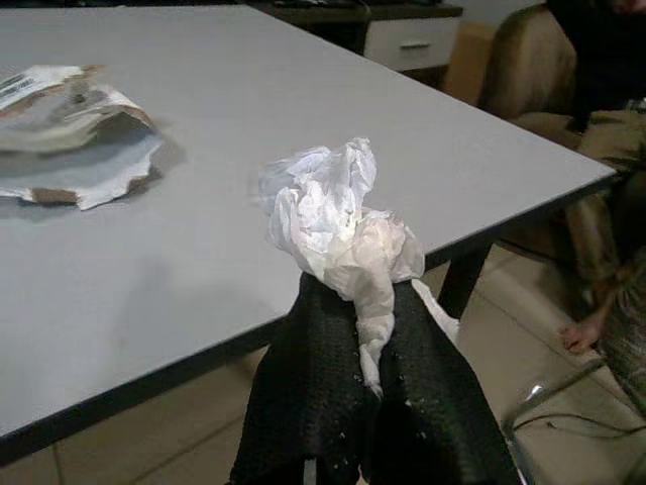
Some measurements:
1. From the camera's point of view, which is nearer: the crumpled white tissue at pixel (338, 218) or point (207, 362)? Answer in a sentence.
In this photo, of the crumpled white tissue at pixel (338, 218) and point (207, 362), the one closer to the camera is the crumpled white tissue at pixel (338, 218).
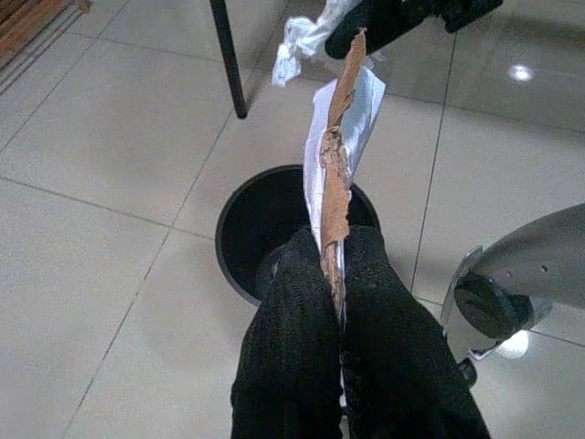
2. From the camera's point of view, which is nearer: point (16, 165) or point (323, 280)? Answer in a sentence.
In this photo, of point (16, 165) and point (323, 280), the one closer to the camera is point (323, 280).
